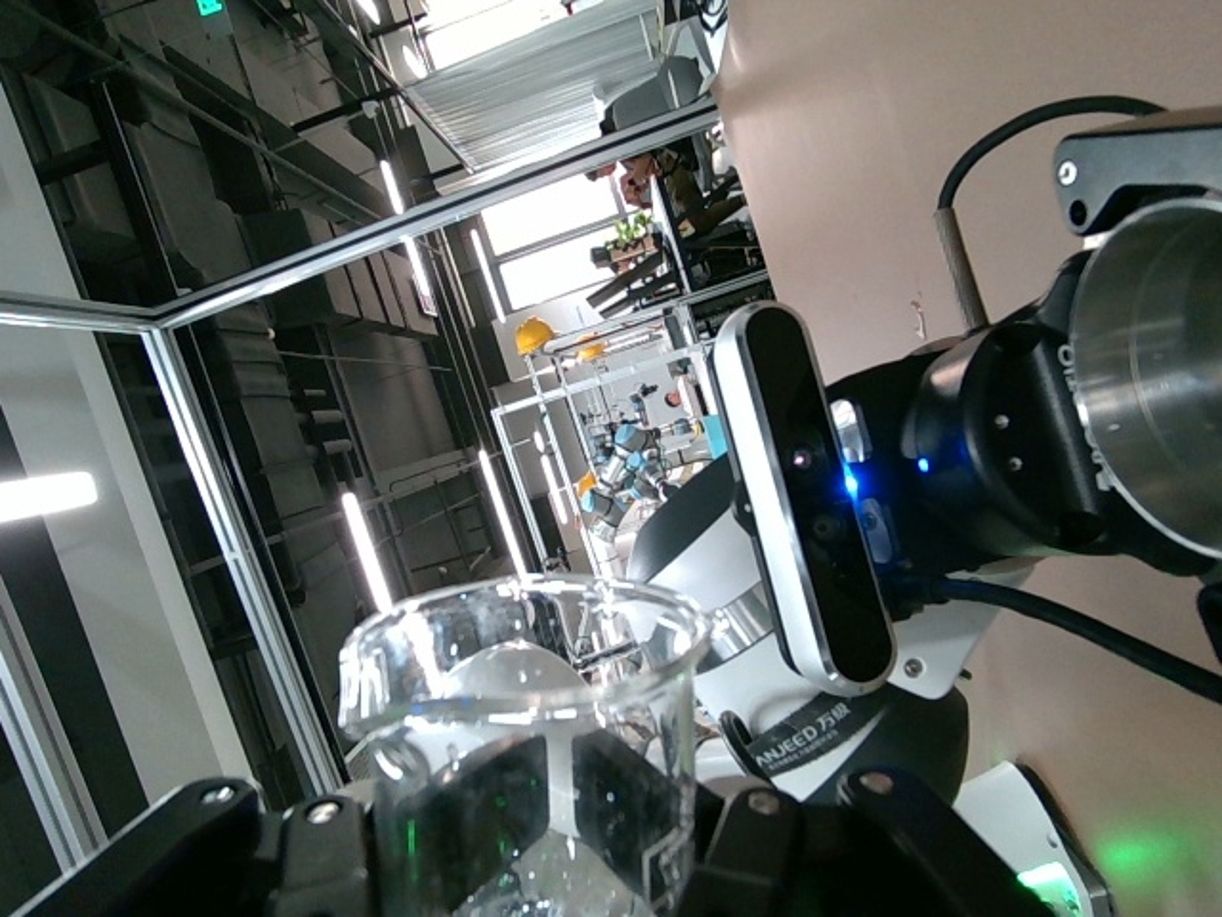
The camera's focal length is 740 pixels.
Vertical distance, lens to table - 9.7 inches.
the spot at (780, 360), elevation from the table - 8.4 inches.
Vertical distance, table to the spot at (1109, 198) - 5.5 inches.
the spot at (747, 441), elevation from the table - 9.0 inches.
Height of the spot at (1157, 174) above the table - 5.5 inches.
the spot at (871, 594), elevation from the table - 8.3 inches.
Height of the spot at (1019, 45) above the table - 0.0 inches.
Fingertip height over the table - 11.4 inches.
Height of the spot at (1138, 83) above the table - 0.0 inches.
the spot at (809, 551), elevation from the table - 8.8 inches.
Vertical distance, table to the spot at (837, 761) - 9.0 inches.
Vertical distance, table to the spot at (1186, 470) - 5.8 inches.
